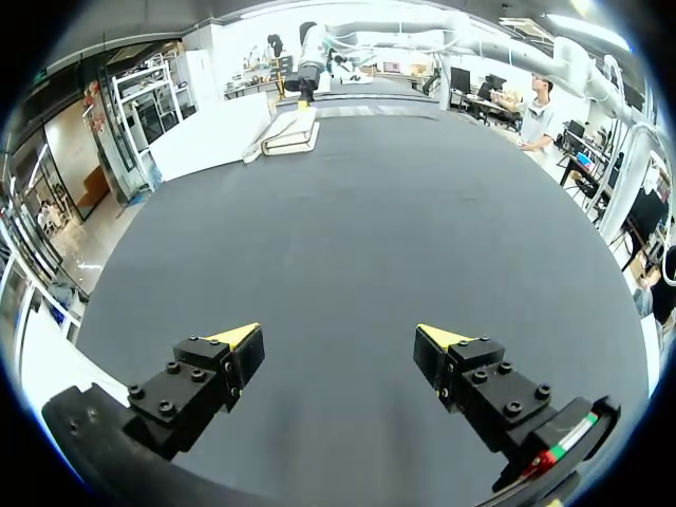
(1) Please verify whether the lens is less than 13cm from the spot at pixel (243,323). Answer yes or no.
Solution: no
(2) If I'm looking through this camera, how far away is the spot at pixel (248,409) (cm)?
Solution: 17.6cm
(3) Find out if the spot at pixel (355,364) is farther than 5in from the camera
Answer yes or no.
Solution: yes
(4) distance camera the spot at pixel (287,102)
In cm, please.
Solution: 117.3cm
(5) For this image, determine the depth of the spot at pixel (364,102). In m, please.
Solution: 1.049m
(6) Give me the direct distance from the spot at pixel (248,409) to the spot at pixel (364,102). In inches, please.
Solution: 53.1in
